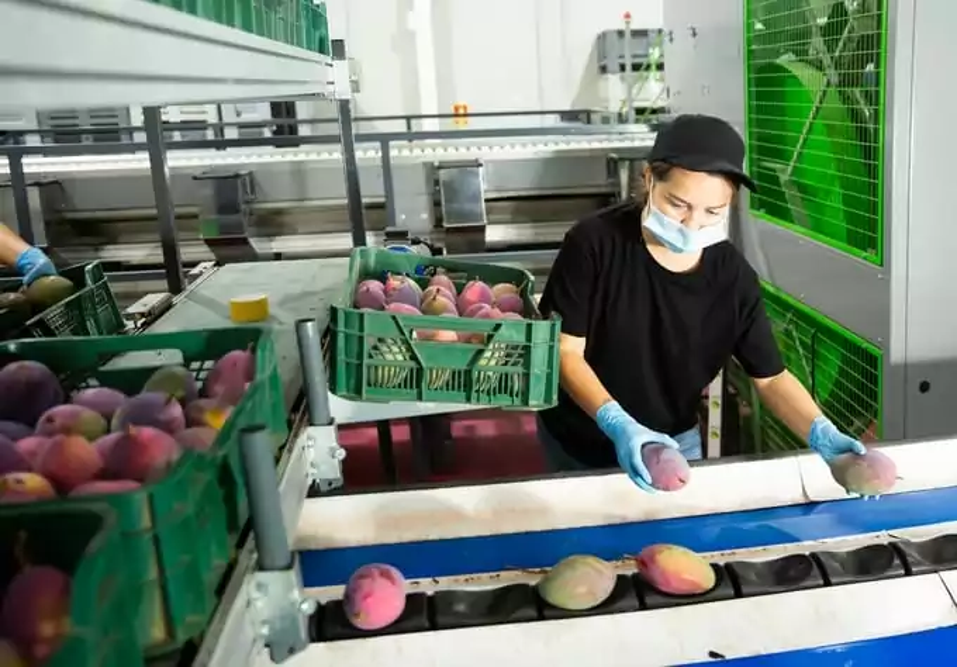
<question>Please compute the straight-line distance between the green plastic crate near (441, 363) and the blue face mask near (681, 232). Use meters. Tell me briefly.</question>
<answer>Around 0.6 meters, point to point.</answer>
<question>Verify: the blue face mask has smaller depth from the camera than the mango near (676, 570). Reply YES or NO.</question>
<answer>NO</answer>
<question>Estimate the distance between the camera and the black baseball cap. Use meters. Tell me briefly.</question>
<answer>The black baseball cap sits about 2.5 meters away.</answer>
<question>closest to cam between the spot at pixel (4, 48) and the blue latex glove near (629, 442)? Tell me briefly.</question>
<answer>The closer one is the spot at pixel (4, 48).</answer>
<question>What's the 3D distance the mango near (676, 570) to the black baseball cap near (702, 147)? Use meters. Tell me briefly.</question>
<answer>Straight line: 0.8 meters.</answer>
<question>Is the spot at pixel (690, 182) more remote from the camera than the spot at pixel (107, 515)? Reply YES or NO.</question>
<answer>YES</answer>
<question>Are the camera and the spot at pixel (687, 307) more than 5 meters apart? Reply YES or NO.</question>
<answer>NO</answer>
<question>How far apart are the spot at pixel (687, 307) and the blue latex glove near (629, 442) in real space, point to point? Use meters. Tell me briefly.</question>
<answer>Just about 0.5 meters.</answer>
